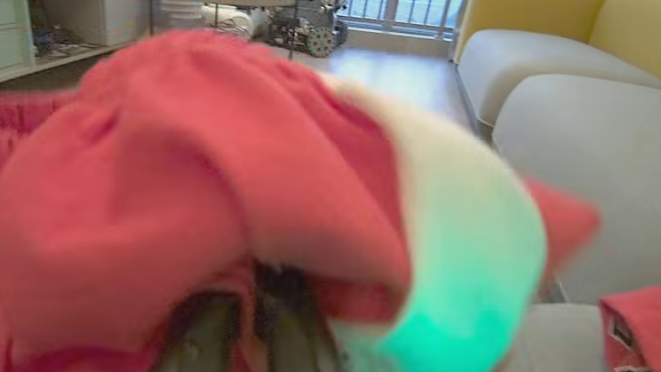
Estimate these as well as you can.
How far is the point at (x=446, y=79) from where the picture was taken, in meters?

2.829 m.

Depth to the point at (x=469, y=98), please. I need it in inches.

89.1 in.

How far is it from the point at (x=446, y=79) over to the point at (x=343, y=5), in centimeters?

101.9 cm.

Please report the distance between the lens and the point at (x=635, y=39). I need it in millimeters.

2054 mm.

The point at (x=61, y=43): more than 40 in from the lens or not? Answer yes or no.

Yes.

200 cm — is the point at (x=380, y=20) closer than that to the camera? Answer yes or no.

No.

